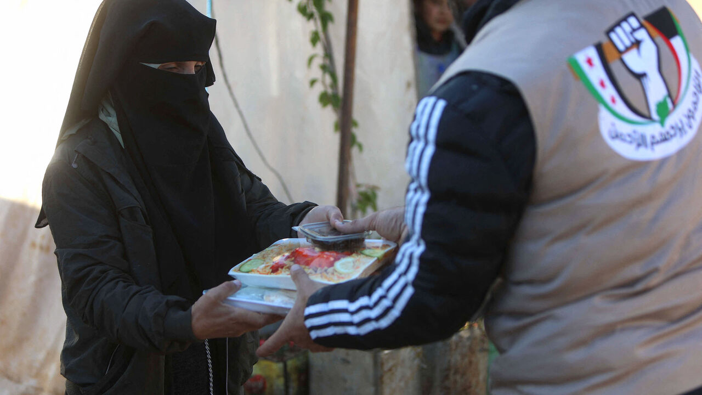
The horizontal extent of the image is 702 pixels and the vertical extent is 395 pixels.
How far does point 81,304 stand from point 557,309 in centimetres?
140

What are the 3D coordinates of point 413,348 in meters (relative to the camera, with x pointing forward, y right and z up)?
(3.31, 0.37, -0.89)

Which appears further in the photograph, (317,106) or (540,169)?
(317,106)

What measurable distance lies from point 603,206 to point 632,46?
1.16 ft

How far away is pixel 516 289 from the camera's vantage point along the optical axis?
119 centimetres

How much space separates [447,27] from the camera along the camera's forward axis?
12.2ft

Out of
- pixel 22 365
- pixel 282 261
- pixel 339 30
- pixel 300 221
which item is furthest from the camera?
pixel 339 30

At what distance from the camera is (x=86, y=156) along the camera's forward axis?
1802 mm

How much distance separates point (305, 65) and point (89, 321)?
2.39 meters

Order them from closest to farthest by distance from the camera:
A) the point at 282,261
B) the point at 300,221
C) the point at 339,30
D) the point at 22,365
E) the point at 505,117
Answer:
the point at 505,117 → the point at 282,261 → the point at 300,221 → the point at 22,365 → the point at 339,30

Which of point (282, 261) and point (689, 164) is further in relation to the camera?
point (282, 261)

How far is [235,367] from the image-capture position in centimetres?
218

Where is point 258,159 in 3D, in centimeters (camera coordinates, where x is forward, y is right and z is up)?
(361, -60, 24)

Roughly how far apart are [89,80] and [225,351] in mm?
1099

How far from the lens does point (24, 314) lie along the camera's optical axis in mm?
3094

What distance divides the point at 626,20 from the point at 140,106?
1.50 m

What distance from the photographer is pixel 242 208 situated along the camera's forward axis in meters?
2.27

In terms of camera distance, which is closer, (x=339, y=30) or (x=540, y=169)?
(x=540, y=169)

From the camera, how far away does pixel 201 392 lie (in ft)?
6.93

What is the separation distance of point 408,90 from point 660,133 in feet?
9.00

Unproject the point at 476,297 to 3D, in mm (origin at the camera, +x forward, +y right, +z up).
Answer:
(1185, 266, -212)

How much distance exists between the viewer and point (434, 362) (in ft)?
11.1

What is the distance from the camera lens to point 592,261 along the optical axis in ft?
3.63
